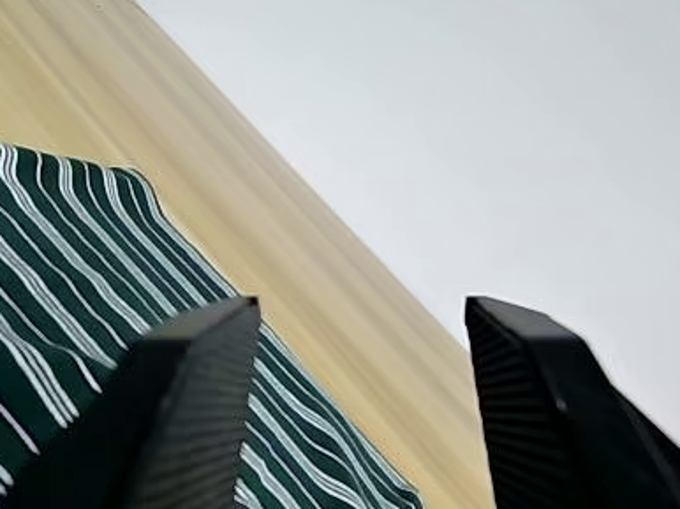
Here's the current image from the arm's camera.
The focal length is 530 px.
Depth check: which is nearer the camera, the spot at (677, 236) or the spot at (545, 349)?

the spot at (545, 349)

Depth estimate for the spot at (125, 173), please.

about 35.5 cm

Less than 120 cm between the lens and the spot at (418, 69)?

yes

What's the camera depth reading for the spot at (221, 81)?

about 64.6 cm

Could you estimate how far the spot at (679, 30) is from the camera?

about 54.6 cm

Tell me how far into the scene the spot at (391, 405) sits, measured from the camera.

about 41.5 cm

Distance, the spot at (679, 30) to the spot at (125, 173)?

about 53.7 cm

